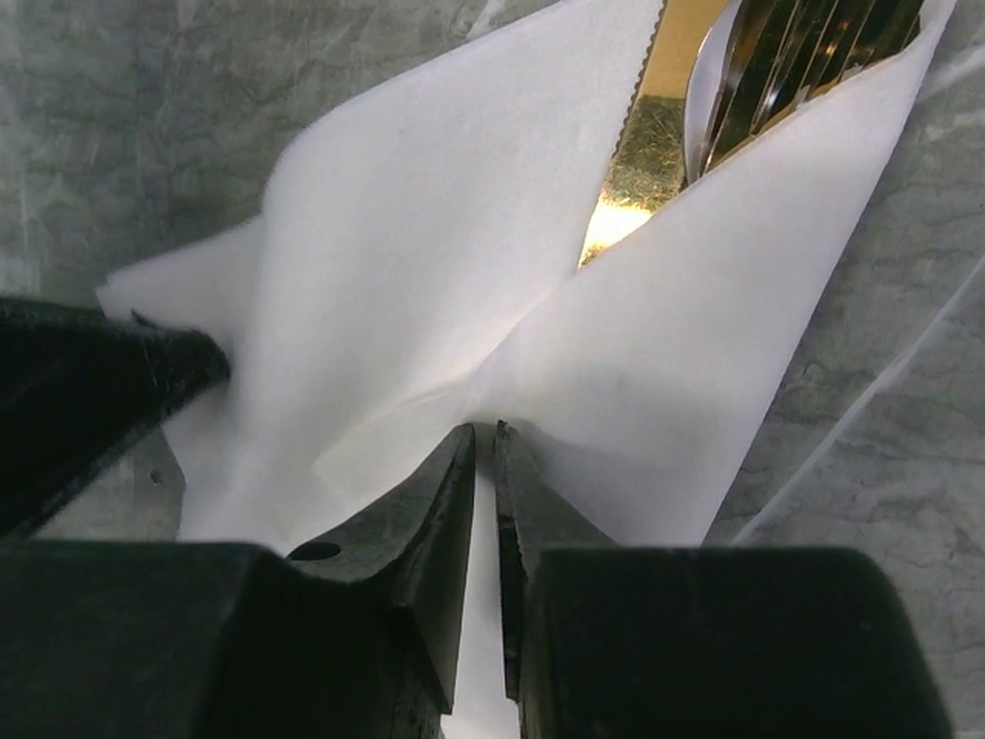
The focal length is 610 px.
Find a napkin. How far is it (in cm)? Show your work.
Location: (402, 299)
Edges: (108, 282), (831, 268)
Apparent span = √((831 - 108)² + (282 - 268)²) = 723 px
True span ≈ 18.4 cm
Depth = focal length × true span / apparent span = 610 × 18.4 / 723 = 15.5 cm
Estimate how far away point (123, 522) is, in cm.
18.9
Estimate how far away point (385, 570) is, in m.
0.066
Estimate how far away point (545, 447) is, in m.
0.146
